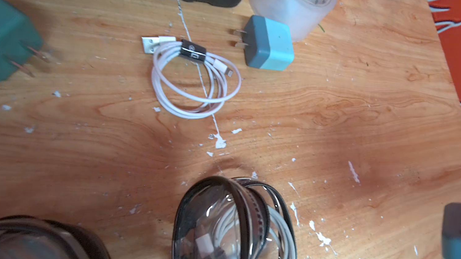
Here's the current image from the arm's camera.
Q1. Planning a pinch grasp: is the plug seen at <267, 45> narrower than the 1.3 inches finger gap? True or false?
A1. False.

